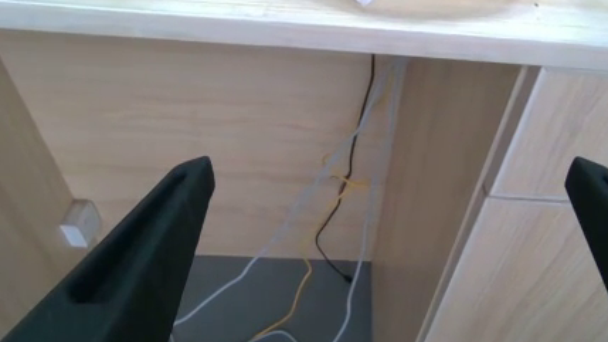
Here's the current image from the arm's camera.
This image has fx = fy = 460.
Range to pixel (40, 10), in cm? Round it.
Approximately 31 cm

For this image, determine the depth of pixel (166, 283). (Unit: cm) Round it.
Approximately 10 cm

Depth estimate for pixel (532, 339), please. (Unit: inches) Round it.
Approximately 22 in

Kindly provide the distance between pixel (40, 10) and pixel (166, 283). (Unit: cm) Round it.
Approximately 28 cm

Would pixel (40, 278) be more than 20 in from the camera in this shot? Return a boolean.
True

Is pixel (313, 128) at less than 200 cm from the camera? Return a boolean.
True

